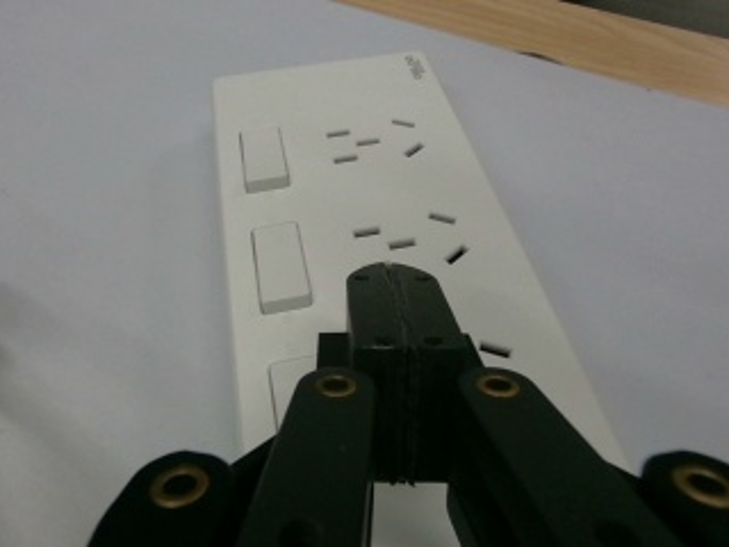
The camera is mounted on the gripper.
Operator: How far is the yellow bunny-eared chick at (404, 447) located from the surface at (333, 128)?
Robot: I can't tell, because I don't see any yellow bunny-eared chick.
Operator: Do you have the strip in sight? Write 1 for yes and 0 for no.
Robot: 1
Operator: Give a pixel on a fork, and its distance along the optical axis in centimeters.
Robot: The camera can't see the fork from here.
